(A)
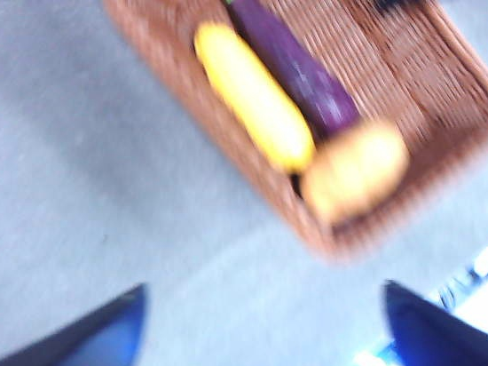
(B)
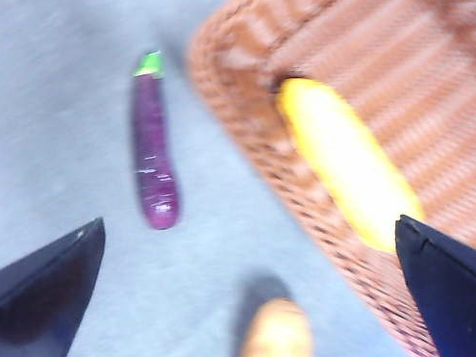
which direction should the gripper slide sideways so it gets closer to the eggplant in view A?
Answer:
right
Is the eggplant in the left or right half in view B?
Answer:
left
